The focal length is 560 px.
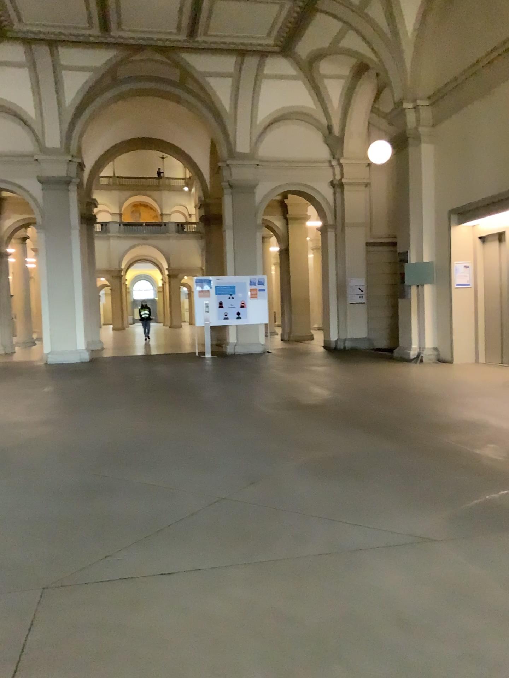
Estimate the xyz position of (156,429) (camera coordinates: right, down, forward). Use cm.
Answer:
(-83, 83, 482)

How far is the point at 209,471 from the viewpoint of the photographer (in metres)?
3.59

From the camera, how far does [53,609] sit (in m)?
1.97

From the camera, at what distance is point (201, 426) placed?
487cm

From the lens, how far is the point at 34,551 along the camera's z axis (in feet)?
8.07

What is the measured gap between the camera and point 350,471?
3.51m

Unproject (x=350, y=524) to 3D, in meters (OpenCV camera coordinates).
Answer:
(0.45, 0.91, 2.65)

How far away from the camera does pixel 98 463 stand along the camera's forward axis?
3.85 metres

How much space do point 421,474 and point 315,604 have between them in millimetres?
1662

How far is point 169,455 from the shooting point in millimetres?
3996

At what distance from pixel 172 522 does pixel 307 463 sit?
123 cm

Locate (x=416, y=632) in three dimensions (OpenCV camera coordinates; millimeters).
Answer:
(508, 941, 1758)

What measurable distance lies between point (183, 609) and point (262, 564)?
16.8 inches

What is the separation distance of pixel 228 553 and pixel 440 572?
33.3 inches

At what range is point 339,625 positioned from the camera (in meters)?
1.81

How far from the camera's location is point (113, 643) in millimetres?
1750
